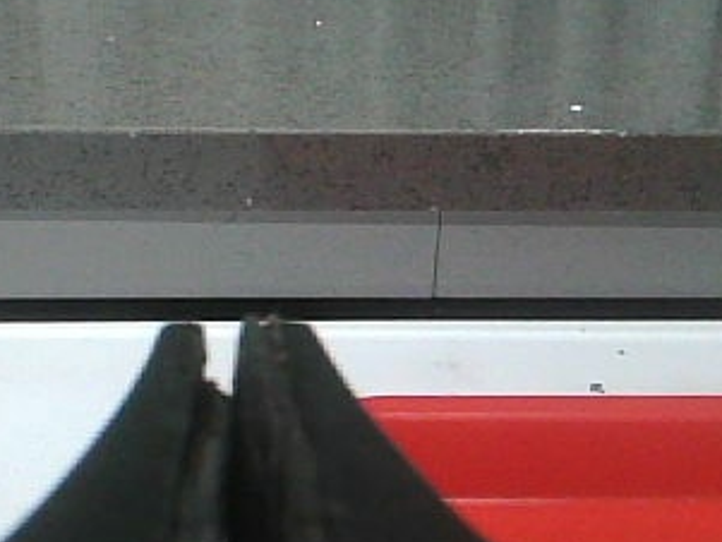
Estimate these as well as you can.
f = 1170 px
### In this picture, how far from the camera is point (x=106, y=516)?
Its depth is about 8.1 centimetres.

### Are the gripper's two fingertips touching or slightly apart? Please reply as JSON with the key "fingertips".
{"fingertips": "slightly apart"}

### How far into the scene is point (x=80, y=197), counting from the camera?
Its depth is about 51.8 centimetres.

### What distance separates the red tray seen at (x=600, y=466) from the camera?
That's 44.1 centimetres.

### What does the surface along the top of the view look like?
It is a speckled, greyish-green surface with a slight shine.

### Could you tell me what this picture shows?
Dark gripper fingers point over a white surface with a bright red object at the lower right, while a speckled grey surface with a brownish edge fills the background.

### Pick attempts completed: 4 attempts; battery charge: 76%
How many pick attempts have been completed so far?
4 attempts

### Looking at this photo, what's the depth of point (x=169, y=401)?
10.1 centimetres from the camera.

